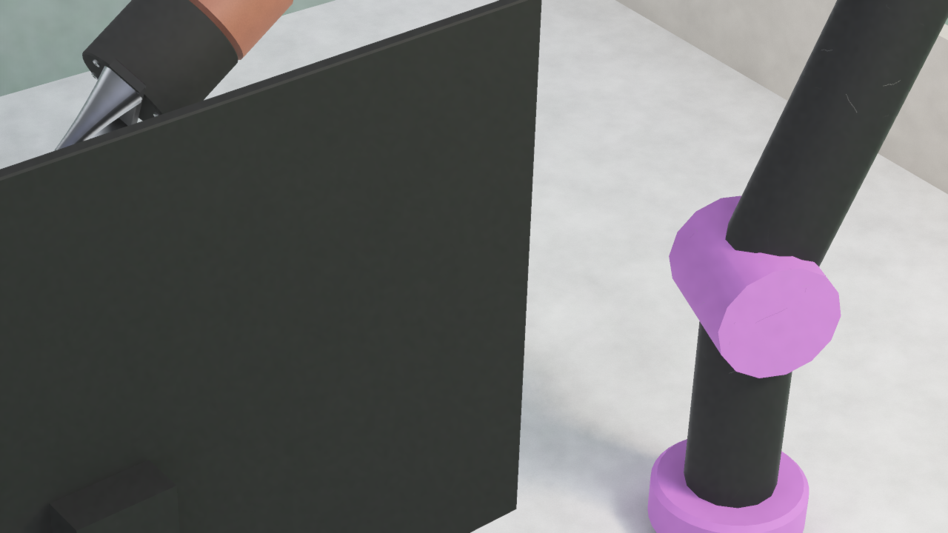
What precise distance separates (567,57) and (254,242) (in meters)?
1.02

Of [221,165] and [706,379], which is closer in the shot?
[221,165]

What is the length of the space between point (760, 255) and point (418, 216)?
0.29 meters

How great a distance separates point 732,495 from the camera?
4.580 feet

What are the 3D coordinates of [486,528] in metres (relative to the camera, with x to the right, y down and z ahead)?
(0.008, 0.177, 1.430)

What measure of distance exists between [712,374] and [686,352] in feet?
0.84

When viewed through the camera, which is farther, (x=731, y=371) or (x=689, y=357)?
(x=689, y=357)

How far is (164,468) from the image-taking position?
1.05 meters

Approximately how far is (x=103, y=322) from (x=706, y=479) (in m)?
0.54

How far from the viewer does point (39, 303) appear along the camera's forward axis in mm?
950

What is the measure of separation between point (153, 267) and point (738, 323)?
442 mm

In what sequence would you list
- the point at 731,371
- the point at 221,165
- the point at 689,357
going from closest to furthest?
the point at 221,165, the point at 731,371, the point at 689,357

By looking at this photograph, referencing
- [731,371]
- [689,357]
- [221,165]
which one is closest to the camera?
[221,165]

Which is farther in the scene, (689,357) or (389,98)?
(689,357)

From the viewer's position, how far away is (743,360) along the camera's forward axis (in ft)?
4.31

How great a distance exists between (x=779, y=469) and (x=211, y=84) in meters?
0.49

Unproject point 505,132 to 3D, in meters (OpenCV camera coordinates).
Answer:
(0.016, -0.069, 1.099)

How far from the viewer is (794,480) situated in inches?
56.17

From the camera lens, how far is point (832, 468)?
1.50 metres

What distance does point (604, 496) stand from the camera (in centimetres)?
146.2

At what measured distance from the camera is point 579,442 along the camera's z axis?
151.2 cm

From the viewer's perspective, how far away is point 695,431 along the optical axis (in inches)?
54.77

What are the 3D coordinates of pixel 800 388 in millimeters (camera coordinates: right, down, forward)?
(242, 90, 1574)
